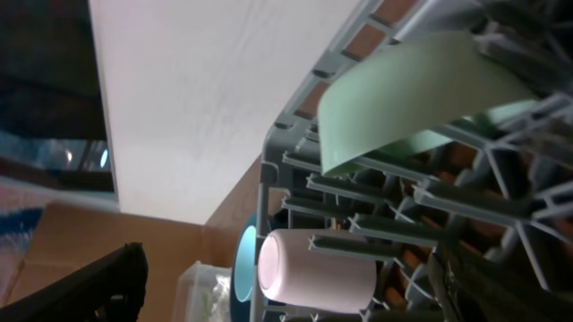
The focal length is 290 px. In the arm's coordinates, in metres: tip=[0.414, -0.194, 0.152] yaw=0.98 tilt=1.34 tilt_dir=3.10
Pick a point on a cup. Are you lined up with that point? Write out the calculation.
Cup: pixel (313, 268)
Spot straight below the gripper: (549, 294)
Error right in the picture ≈ -0.113 m
Error up in the picture ≈ 0.027 m
Picture right, in the arm's axes = (cos(yaw), sin(yaw)) = (cos(0.98), sin(0.98)) = (0.557, 0.830)
Picture up, in the arm's axes = (-sin(yaw), cos(yaw)) = (-0.830, 0.557)
Move = error right · picture right + error up · picture up = -0.113 · (0.557, 0.830) + 0.027 · (-0.830, 0.557) = (-0.085, -0.079) m
Goal = tip + move = (0.414, -0.194) + (-0.085, -0.079) = (0.329, -0.273) m
Length of the move = √((-0.085)² + (-0.079)²) = 0.116 m
Lined up (within 0.02 m)? 0.116 ≥ 0.02, so no
